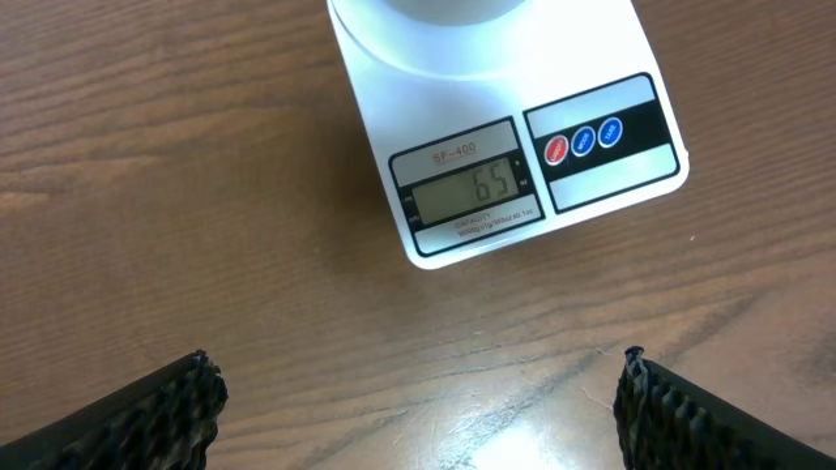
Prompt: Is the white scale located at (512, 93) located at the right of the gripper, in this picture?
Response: yes

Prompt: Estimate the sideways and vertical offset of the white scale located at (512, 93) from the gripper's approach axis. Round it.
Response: It's 5 cm to the right and 4 cm up.

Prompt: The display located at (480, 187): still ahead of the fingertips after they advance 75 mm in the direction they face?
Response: yes

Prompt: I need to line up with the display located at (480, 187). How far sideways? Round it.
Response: Approximately 3 cm to the right.

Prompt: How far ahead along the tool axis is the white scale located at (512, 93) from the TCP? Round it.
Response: 16 cm along the approach axis.

